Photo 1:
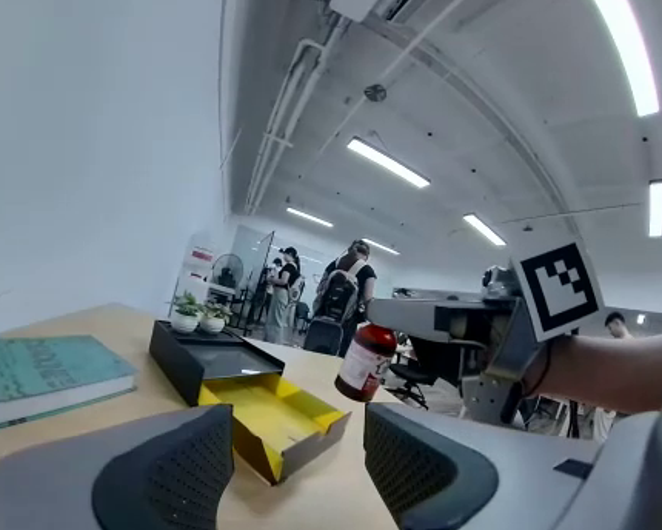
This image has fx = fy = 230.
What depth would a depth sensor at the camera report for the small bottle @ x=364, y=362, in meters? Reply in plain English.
Depth: 0.21 m.
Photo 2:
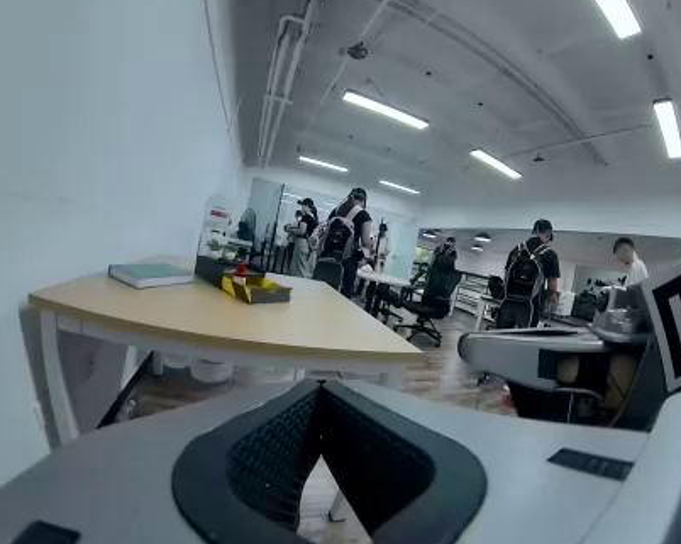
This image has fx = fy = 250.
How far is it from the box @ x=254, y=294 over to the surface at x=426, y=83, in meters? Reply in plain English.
I get 4.19 m.
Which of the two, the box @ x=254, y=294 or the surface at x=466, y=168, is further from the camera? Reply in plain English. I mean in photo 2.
It would be the surface at x=466, y=168.
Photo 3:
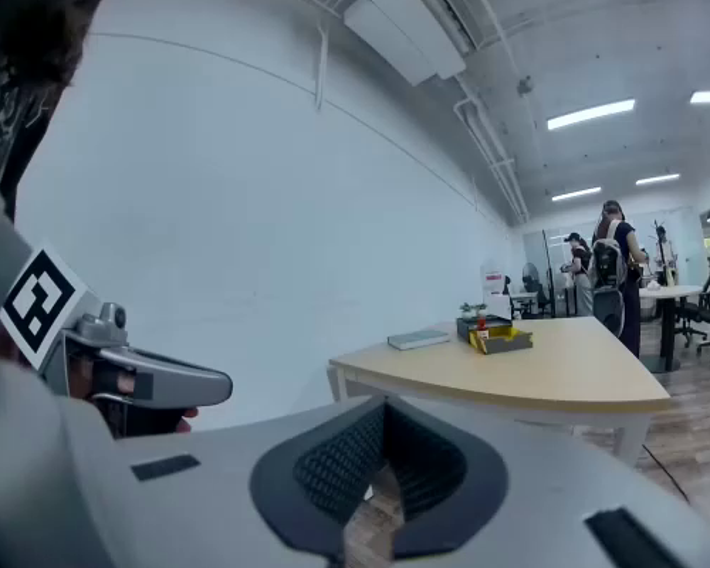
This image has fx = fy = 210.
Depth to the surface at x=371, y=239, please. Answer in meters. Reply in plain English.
That's 1.21 m.
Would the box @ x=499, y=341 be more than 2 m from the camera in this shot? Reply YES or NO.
NO
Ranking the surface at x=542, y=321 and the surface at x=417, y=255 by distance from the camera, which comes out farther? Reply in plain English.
Probably the surface at x=417, y=255.
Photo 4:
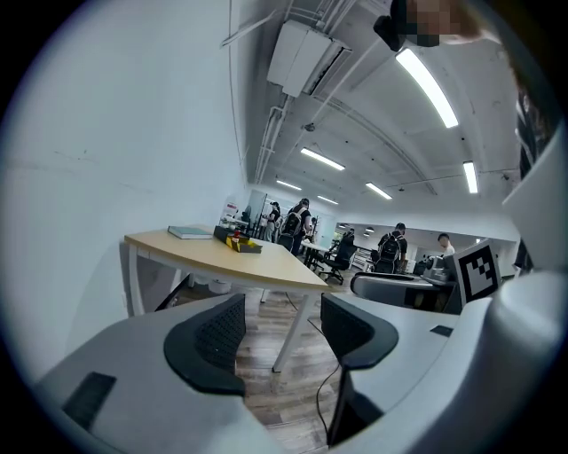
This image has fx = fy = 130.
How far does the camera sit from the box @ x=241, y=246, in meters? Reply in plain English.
Roughly 0.82 m from the viewpoint.
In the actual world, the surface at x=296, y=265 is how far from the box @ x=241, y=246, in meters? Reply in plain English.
Approximately 0.40 m.
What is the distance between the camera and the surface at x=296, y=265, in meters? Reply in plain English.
The camera is 0.91 m from the surface at x=296, y=265.
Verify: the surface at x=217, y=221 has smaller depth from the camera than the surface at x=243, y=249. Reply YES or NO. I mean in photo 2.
YES
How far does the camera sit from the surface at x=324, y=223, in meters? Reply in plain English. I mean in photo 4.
Maybe 5.46 m.
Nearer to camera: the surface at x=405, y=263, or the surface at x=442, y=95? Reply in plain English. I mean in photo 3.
It's the surface at x=405, y=263.
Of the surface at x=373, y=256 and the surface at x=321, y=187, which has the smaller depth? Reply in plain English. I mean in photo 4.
The surface at x=373, y=256 is in front.
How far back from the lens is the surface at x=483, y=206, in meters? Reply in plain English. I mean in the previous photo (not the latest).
The surface at x=483, y=206 sits about 3.29 m away.
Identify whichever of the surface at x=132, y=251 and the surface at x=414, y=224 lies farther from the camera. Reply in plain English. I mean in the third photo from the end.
Probably the surface at x=414, y=224.
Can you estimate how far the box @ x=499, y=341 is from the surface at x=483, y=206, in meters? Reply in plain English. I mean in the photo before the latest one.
I get 3.56 m.
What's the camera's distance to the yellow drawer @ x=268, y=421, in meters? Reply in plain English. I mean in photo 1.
I'd say 0.34 m.
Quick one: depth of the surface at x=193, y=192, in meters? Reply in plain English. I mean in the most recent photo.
Somewhere near 1.16 m.
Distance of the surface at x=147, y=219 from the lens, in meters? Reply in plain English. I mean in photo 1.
0.94 m, roughly.
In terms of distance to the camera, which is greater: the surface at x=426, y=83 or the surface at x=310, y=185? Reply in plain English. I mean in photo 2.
The surface at x=310, y=185 sits farther back.
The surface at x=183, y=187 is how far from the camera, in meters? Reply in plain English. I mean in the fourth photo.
The surface at x=183, y=187 sits about 0.92 m away.
